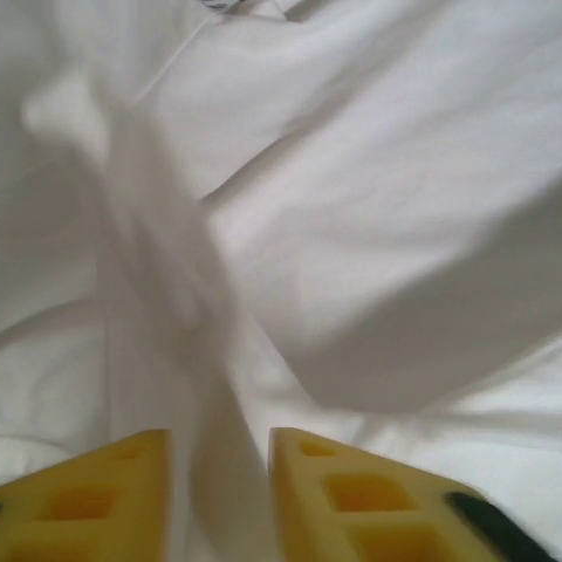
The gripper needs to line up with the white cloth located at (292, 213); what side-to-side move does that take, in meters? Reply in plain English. To line the gripper up with the white cloth located at (292, 213), it needs to move 0.032 meters right.
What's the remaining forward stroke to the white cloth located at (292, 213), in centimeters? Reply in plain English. For the fingertips to be even with the white cloth located at (292, 213), the arm must advance 12.2 centimeters.
